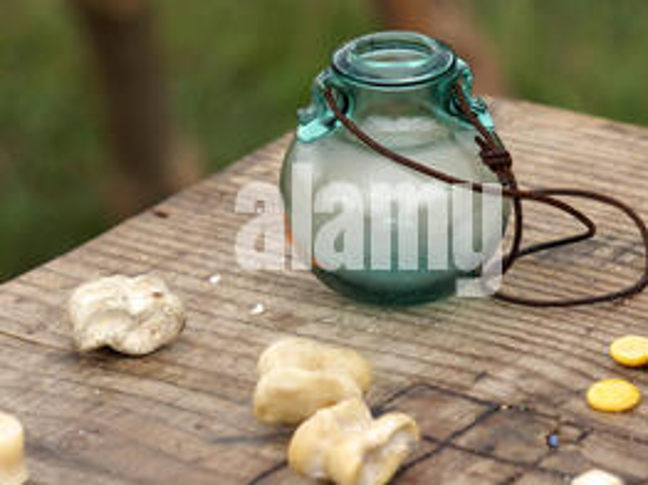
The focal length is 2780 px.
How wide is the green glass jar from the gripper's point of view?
5.6 cm

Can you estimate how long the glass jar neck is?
3.3 cm

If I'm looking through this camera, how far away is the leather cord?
76.7 cm

